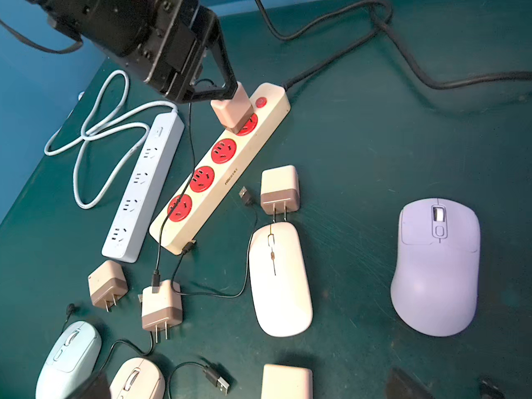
| max dimension of the lavender mouse at (x=439, y=265) (millimeters) | 113 |
| shallower of the pink adapter at (x=232, y=111) and the lavender mouse at (x=439, y=265) | lavender mouse |
| the flat pink mouse at (x=279, y=279) depth (from camera) (millimeters) | 278 |
